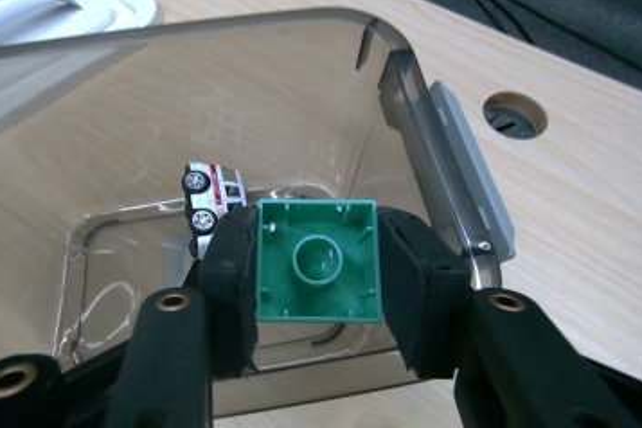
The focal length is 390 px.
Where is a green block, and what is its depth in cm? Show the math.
Location: (324, 243)
Opposite edges: (319, 200), (319, 321)
Size in pixels = 321 - 200 = 121 px
Actual size ≈ 3.0 cm
Depth = focal length · actual size / size in pixels = 390 · 3.0 / 121 = 9.7 cm
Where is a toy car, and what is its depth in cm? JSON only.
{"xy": [211, 182], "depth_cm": 24.6}
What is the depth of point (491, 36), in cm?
35.8
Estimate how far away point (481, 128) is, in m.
0.311
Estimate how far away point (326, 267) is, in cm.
9.8
